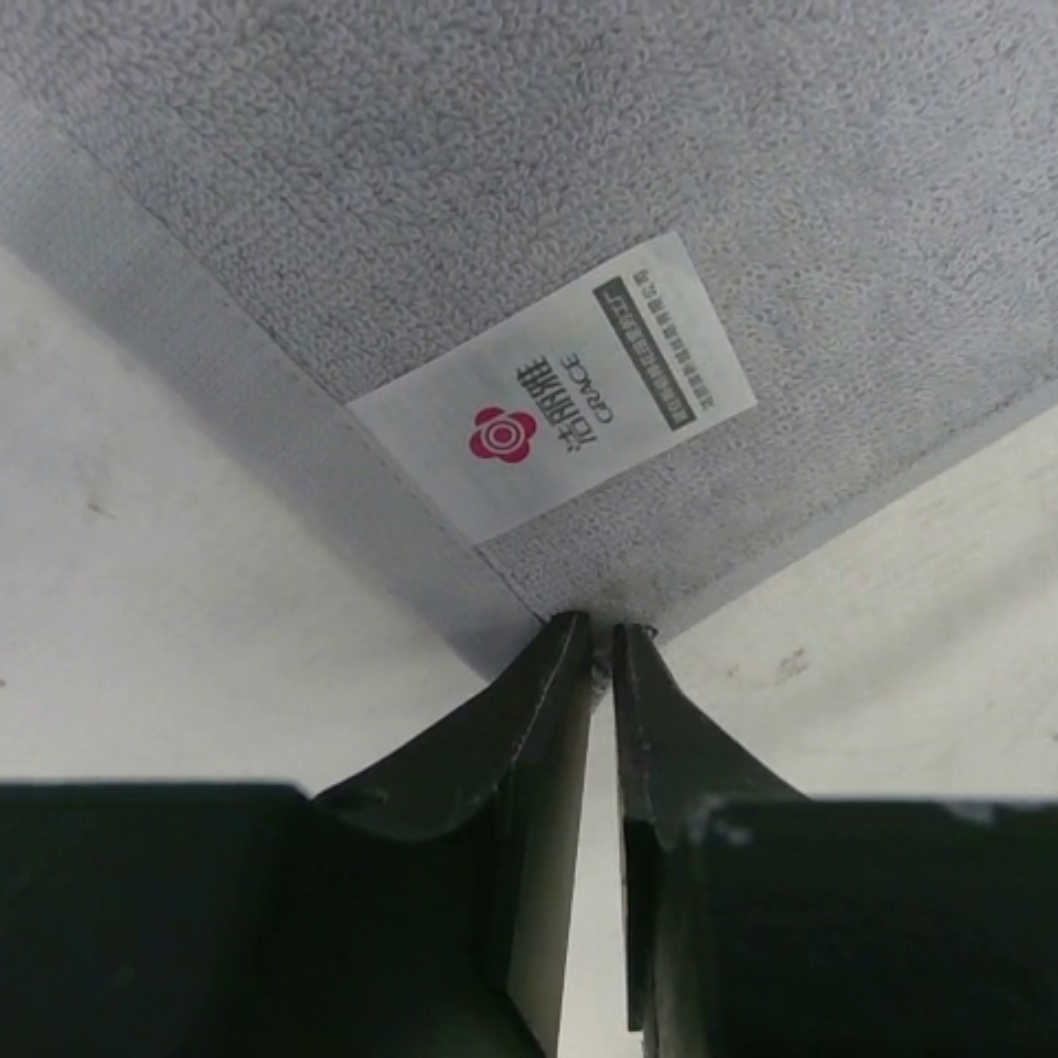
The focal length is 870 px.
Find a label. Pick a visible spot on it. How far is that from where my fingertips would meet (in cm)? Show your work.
Where the fingertips would meet: at (598, 639), depth ~ 14.9 cm
Label: at (611, 373), depth ~ 12.4 cm
Forward = object depth - fingertip depth = 12.4 - 14.9 = -2.5 cm
Right of the fingertips ~ 0.3 cm
Down from the fingertips ~ -4.1 cm
Total distance = sqrt(forward**2 + right**2 + down**2) = sqrt((-2.5)**2 + 0.3**2 + (-4.1)**2) = 4.8 cm
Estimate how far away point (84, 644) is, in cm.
13.2
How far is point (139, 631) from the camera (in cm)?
13.3
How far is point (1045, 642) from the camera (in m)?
0.182
